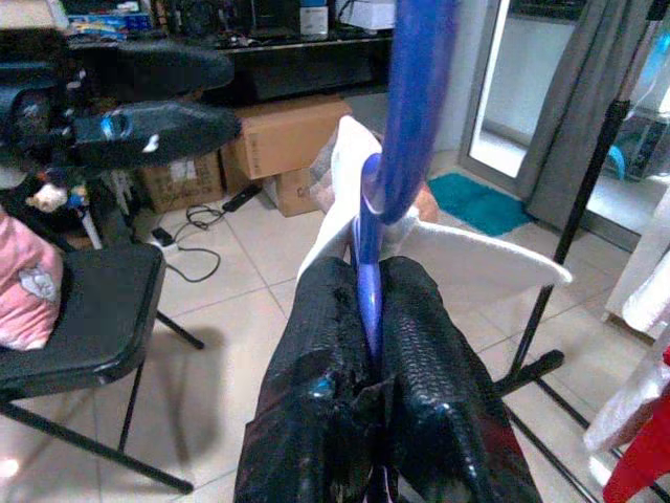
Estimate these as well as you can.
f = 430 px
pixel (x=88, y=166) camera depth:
170 millimeters
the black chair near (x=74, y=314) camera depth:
781 millimeters
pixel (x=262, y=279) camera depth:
1303 millimeters
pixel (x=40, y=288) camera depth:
752 millimeters
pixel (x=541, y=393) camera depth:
990 millimeters
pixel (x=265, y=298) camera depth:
1246 millimeters
